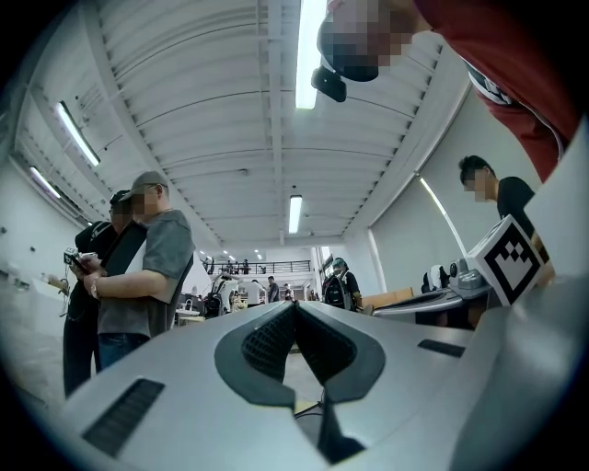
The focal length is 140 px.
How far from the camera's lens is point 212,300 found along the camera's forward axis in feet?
6.274

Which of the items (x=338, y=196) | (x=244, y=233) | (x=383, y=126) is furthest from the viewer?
(x=244, y=233)

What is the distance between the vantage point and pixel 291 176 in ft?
7.306

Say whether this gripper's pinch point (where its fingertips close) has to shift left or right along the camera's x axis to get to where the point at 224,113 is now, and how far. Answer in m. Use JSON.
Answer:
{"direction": "left", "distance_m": 0.857}

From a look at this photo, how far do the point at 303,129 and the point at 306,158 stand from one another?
455 millimetres

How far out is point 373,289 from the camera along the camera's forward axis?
121.42 inches

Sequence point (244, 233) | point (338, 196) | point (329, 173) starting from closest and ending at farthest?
point (329, 173) < point (338, 196) < point (244, 233)

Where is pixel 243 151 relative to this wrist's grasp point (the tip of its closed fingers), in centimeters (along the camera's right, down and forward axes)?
(-73.1, -124.5, 166.7)

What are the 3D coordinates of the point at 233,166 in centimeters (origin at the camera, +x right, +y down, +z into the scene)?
(-95.1, -107.1, 197.5)

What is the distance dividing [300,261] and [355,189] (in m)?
2.687

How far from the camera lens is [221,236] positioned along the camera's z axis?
3.973m

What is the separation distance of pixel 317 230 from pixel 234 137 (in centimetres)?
291.4

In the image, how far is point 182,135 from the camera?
1403 mm

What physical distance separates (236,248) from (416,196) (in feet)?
14.774

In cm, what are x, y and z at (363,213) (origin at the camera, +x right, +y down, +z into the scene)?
(171.5, -48.6, 317.1)

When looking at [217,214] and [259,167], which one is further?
[217,214]

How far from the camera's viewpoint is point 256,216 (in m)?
3.169

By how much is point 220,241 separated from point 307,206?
108.79 inches

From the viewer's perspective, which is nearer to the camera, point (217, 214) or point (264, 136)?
point (264, 136)

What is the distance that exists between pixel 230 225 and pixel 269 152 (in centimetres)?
230.6

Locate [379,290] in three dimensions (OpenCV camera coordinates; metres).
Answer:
(2.046, 1.348, 2.880)

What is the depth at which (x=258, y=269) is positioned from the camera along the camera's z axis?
163.07 inches

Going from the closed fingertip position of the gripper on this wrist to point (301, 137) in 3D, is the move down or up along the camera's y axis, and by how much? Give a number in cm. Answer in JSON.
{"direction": "up", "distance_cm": 134.7}

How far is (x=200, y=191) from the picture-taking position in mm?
2380

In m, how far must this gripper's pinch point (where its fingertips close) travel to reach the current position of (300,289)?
4.141

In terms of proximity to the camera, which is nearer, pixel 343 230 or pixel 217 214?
pixel 217 214

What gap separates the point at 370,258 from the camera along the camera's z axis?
330.1 cm
